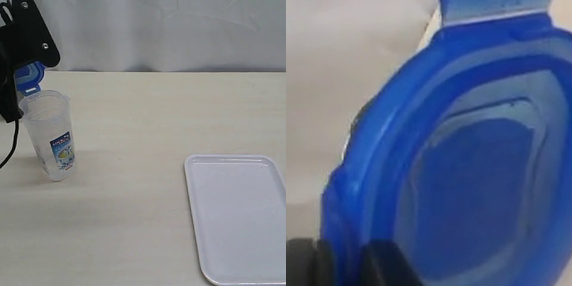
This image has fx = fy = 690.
Question: Estimate how far from the lens the point at x=513, y=257 is.
[A] 28 cm [B] 18 cm
Answer: B

Question: I want the one farther from the camera, the point at x=387, y=11 or the point at x=355, y=184.
[A] the point at x=387, y=11 [B] the point at x=355, y=184
Answer: A

Question: What's the camera depth reading for the point at x=551, y=255?
[A] 19 cm [B] 30 cm [C] 47 cm [D] 12 cm
Answer: A

Question: Does the point at x=447, y=251 lie farther from the camera than the point at x=568, y=275?
[A] Yes [B] No
Answer: B

Question: What is the distance between the camera and the point at x=467, y=262?
[A] 17 cm [B] 26 cm
Answer: A

